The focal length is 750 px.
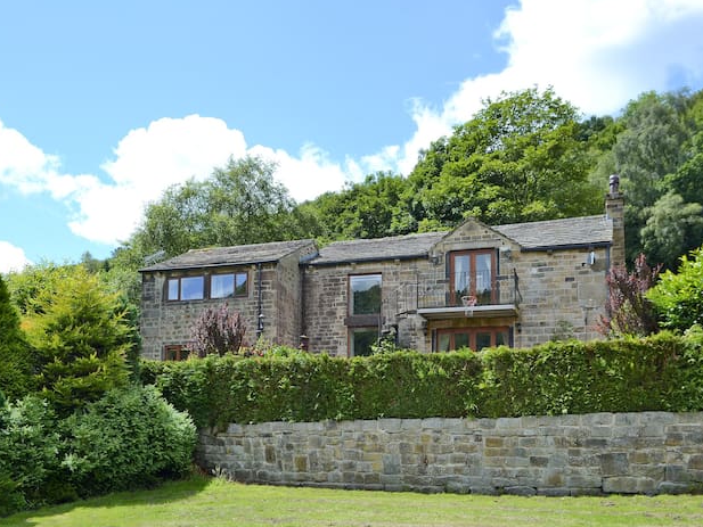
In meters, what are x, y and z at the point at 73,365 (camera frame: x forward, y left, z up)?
(14.56, 5.37, -1.98)

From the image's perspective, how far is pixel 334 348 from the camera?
25.6m

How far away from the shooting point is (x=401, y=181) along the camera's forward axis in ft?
156

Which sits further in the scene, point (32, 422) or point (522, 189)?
point (522, 189)

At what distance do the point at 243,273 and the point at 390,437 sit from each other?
12389 mm

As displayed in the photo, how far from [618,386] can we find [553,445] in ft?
5.14

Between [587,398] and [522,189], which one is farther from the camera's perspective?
[522,189]

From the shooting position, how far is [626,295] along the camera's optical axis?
17.8 meters

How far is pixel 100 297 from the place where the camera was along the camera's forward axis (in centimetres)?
1512

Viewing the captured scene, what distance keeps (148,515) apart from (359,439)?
435 cm

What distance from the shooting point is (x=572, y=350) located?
13658 millimetres

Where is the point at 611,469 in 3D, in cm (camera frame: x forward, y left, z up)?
(1308, -452, -359)

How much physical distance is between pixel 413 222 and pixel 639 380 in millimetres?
28768

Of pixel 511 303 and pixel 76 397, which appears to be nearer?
pixel 76 397

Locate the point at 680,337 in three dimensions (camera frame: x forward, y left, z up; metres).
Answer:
(13.14, -5.76, -1.30)

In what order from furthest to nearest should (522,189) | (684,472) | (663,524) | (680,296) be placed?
(522,189) > (680,296) > (684,472) > (663,524)

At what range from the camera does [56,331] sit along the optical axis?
14.8 m

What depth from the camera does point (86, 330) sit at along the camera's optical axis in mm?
14865

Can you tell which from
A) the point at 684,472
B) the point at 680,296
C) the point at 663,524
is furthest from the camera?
the point at 680,296

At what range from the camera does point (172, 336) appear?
26.2 m

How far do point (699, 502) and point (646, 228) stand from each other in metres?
27.3

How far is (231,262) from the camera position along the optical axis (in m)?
25.9

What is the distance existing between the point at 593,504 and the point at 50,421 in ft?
31.9
